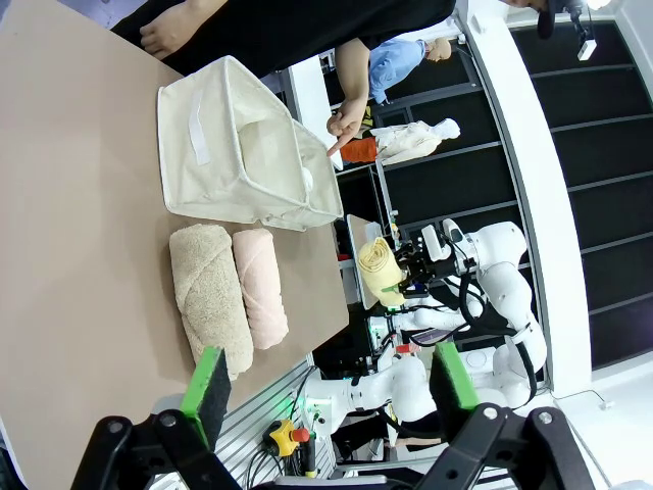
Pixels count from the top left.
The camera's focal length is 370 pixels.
Estimate the distance between the camera and the point at [126, 262]. Use cm.
Answer: 41.4 centimeters.
Give me the range from the camera to the point at [212, 232]. Use cm.
Answer: 48.3 centimeters.
Answer this for the image: the point at [265, 349] closer to the camera than the point at [641, 319]? (yes/no)
Answer: Yes.
